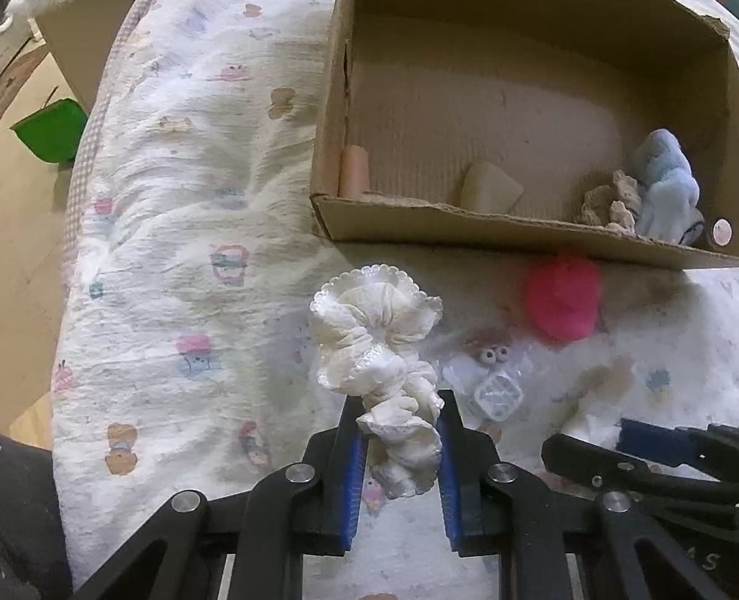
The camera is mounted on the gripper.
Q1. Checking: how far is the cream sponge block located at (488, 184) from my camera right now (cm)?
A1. Roughly 21.4 cm.

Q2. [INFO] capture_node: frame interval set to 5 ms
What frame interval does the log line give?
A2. The log line gives a frame interval of 5 ms.

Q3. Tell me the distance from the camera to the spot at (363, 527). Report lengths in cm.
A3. It's about 15.4 cm away.

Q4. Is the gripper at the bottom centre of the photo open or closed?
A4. closed around a cream scrunchie

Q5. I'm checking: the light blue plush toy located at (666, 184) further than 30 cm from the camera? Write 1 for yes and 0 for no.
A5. 0

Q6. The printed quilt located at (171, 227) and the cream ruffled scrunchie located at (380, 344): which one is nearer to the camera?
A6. The cream ruffled scrunchie sits closer.

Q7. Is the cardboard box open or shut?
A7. open

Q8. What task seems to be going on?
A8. sorting small items with a gripper

